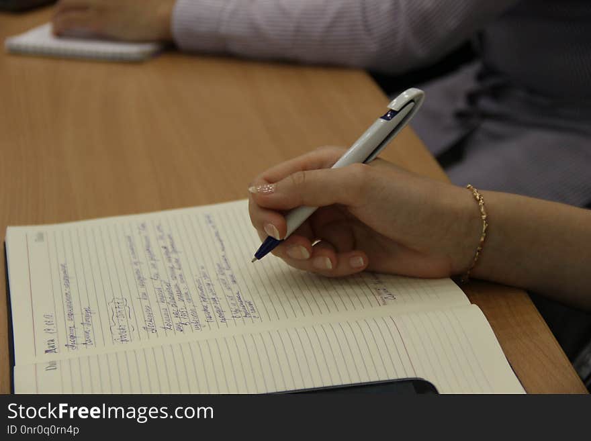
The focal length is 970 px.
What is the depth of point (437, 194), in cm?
46.9
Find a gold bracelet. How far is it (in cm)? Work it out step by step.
Location: (483, 230)
Edge pixels: (467, 281), (477, 190)
Apparent span = sqrt((477 - 467)**2 + (281 - 190)**2) = 92 px
Actual span ~ 4.5 cm
Depth = focal length * actual span / apparent span = 970 * 4.5 / 92 = 47.4 cm
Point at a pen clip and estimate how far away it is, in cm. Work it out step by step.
Location: (399, 116)
Edge pixels: (367, 163), (418, 88)
Apparent span = sqrt((418 - 367)**2 + (163 - 88)**2) = 91 px
Actual span ~ 4.4 cm
Depth = focal length * actual span / apparent span = 970 * 4.4 / 91 = 46.9 cm
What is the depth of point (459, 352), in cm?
42.6
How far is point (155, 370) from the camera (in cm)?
41.2
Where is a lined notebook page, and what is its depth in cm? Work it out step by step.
Location: (297, 358)
Edge pixels: (15, 378), (498, 346)
Apparent span = sqrt((498 - 15)**2 + (378 - 346)**2) = 484 px
Actual span ~ 20.9 cm
Depth = focal length * actual span / apparent span = 970 * 20.9 / 484 = 41.9 cm
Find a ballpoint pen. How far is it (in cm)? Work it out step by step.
Location: (358, 155)
Edge pixels: (253, 261), (421, 90)
Apparent span = sqrt((421 - 253)**2 + (261 - 90)**2) = 240 px
Actual span ~ 11.5 cm
Depth = focal length * actual span / apparent span = 970 * 11.5 / 240 = 46.5 cm
